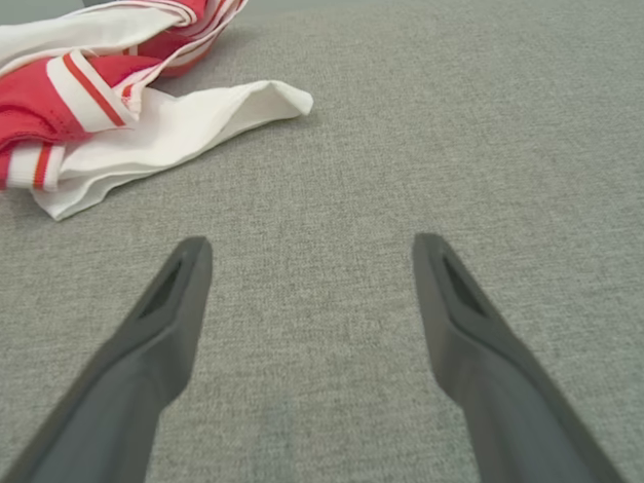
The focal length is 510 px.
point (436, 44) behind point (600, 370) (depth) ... 12.4 centimetres
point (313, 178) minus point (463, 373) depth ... 11.6 centimetres
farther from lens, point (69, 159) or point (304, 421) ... Point (69, 159)
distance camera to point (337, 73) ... 25.4 centimetres
